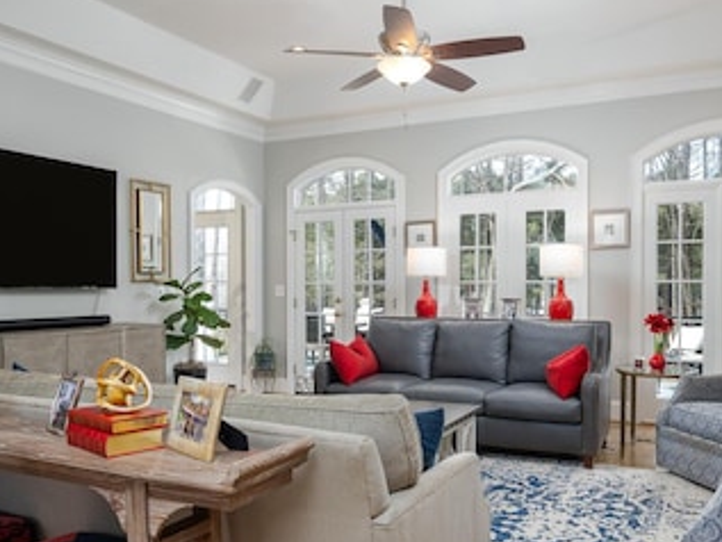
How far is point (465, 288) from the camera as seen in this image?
6591mm

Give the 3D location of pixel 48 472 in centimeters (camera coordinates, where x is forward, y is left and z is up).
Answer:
(181, 80, -52)

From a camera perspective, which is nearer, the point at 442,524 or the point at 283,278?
the point at 442,524

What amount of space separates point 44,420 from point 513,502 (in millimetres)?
2504

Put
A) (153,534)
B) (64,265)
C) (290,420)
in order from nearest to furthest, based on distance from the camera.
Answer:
(153,534) < (290,420) < (64,265)

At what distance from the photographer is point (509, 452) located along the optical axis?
4.87 meters

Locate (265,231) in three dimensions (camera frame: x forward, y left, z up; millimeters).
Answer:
(7673, 1035, 428)

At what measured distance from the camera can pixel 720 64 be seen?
537 centimetres

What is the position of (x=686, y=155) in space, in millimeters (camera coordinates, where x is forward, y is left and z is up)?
(5654, -2741, 958)

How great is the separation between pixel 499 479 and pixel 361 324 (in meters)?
3.19

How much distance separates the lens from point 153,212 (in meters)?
6.24

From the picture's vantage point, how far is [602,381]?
4.57 meters

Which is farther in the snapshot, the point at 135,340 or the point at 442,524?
the point at 135,340

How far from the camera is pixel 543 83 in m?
5.98

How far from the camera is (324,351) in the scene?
290 inches

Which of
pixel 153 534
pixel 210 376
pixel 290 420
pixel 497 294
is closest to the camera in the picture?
pixel 153 534

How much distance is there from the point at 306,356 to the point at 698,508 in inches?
181

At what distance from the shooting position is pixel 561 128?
615 centimetres

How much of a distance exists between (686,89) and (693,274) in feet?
5.01

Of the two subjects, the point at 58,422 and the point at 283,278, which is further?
the point at 283,278

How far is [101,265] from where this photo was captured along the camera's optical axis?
5686 mm

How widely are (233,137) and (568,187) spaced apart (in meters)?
3.45

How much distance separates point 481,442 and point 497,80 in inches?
126
